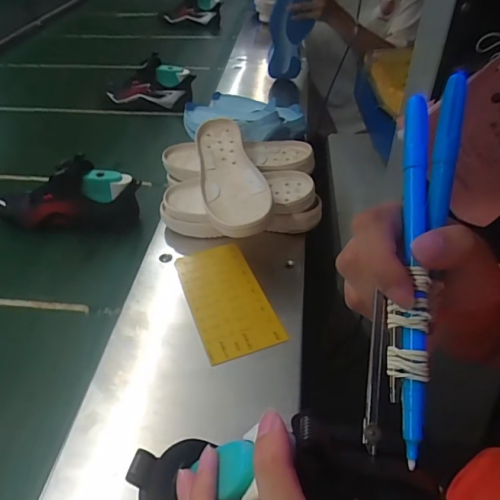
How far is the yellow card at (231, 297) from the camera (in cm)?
57.2
